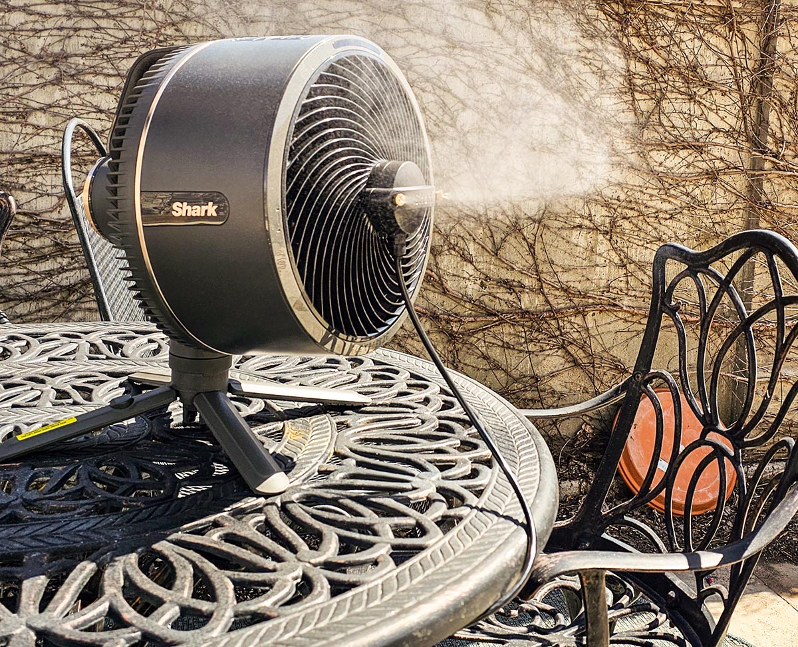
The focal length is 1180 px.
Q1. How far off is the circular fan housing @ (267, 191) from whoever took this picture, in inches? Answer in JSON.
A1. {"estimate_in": 42.3}

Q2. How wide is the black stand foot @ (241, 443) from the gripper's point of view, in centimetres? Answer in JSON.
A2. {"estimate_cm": 3.5}

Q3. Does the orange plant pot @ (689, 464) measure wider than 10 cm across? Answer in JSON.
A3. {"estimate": true}

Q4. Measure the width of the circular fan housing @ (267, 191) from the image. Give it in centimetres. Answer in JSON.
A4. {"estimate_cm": 33.6}

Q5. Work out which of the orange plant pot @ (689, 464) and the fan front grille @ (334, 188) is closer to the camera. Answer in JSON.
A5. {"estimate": "fan front grille"}

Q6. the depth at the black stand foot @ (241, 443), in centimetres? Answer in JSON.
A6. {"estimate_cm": 123.9}

